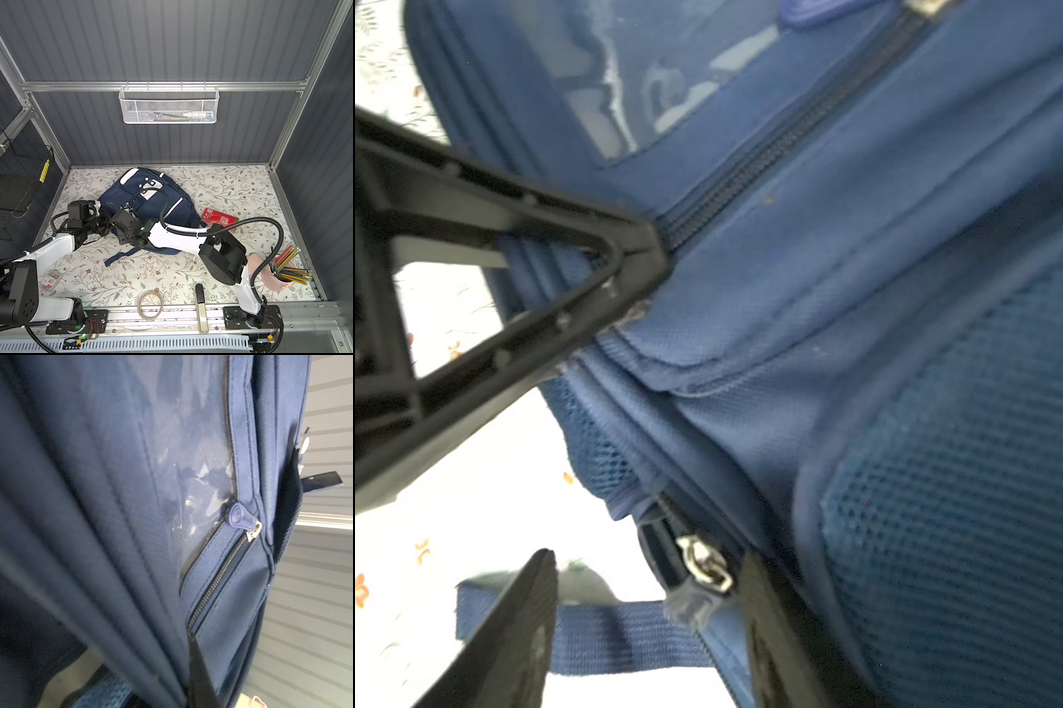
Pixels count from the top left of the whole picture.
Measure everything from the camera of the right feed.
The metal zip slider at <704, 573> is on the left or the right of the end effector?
right
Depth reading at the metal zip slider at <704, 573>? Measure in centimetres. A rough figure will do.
9 centimeters
